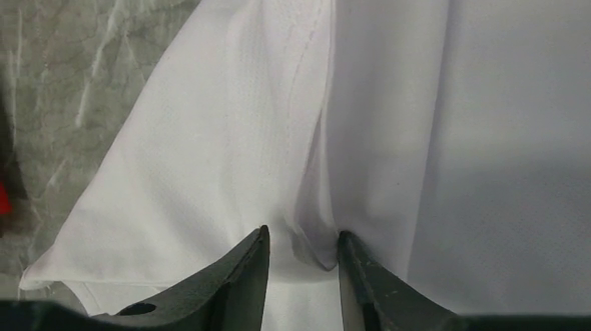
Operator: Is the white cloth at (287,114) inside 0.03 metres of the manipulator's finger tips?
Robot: no
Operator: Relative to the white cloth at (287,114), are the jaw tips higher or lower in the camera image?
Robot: lower
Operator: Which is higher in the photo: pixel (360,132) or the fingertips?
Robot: pixel (360,132)
